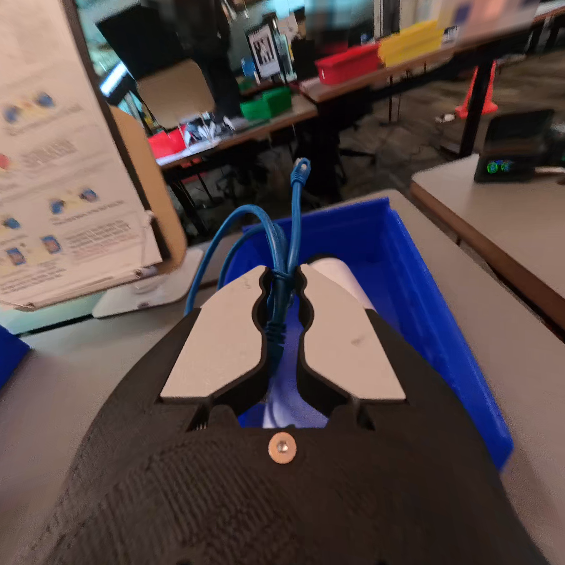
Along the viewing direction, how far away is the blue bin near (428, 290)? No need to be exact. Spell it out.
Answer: twenty centimetres
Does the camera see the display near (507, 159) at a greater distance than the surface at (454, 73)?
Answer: no
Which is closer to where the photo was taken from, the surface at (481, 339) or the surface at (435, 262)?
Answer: the surface at (481, 339)
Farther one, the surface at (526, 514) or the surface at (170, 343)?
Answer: the surface at (526, 514)
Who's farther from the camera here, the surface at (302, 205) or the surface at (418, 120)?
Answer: the surface at (418, 120)
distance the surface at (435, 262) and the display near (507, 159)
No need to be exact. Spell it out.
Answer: twenty-two centimetres
